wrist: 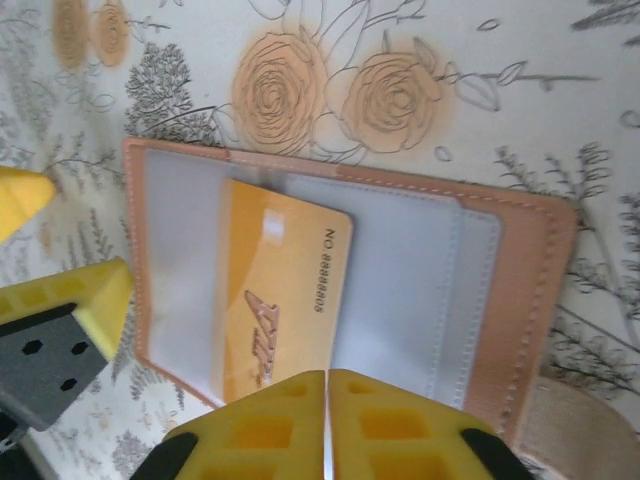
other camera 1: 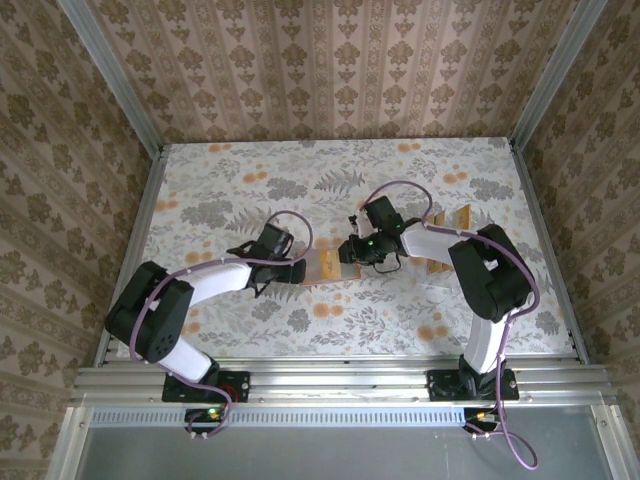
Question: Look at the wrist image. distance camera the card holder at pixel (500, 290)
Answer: around 9.3 centimetres

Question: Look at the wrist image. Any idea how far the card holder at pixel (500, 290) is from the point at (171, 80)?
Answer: around 14.2 centimetres

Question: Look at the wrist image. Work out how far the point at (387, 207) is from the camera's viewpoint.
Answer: around 10.7 centimetres

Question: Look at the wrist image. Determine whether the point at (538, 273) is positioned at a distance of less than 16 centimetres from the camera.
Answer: yes

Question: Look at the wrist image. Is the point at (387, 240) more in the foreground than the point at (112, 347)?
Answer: yes

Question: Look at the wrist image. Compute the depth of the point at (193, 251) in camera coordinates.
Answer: around 15.6 centimetres

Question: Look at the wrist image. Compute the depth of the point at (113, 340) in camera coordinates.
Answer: around 16.1 centimetres

